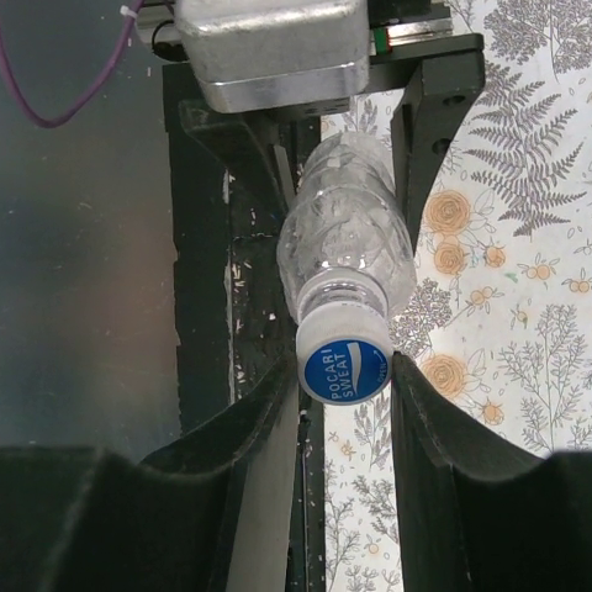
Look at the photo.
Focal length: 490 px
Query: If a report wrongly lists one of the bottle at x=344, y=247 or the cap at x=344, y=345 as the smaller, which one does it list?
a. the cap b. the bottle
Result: b.
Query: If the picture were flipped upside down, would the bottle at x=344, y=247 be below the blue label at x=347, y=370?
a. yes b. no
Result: a.
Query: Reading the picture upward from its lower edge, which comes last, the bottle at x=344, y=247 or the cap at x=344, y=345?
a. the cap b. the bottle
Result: b.
